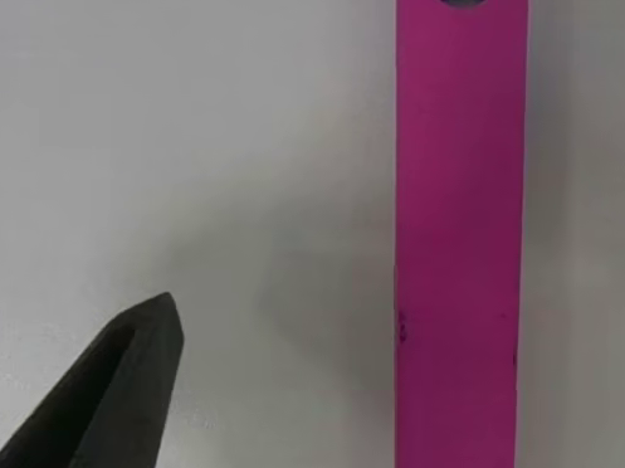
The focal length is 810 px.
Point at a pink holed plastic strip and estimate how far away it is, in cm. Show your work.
Pixel: (463, 43)
Endpoints: (397, 308), (518, 310)
Size in the image = √((518 − 397)² + (310 − 308)²) = 121 px
Physical size ≈ 1.9 cm
Depth = focal length × physical size ÷ size in the image = 810 × 1.9 ÷ 121 = 12.7 cm
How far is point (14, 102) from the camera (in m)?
0.14
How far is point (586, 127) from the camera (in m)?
0.14
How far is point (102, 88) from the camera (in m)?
0.14
